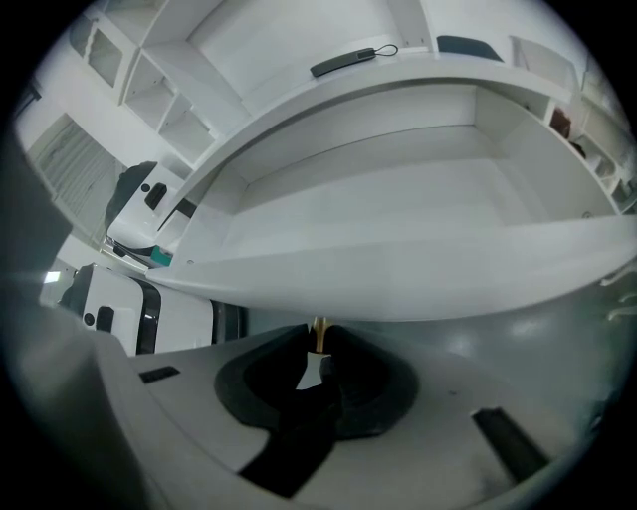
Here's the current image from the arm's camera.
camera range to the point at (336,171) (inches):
9
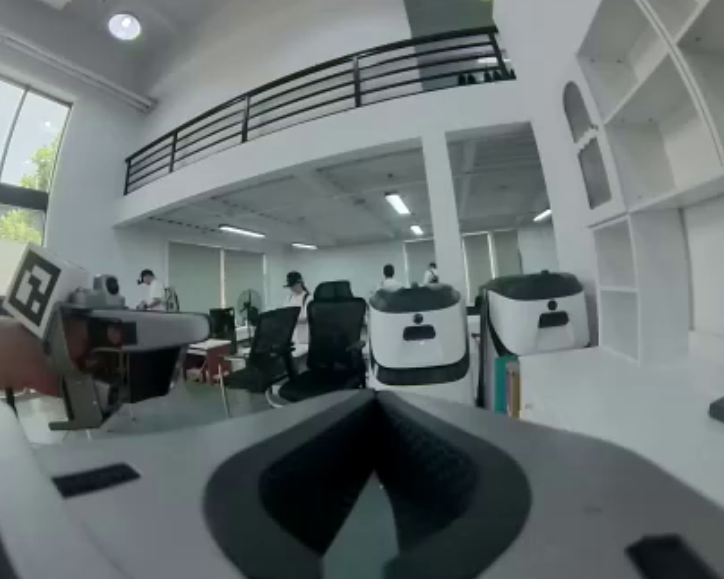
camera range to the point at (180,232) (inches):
204
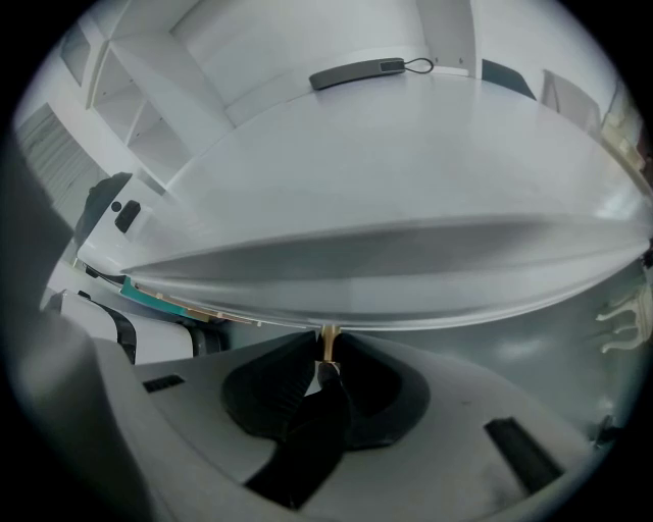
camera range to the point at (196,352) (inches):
25
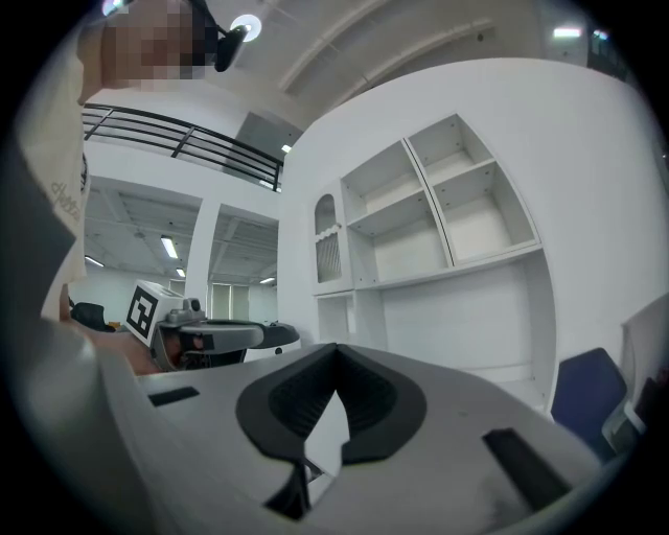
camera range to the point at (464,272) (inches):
20
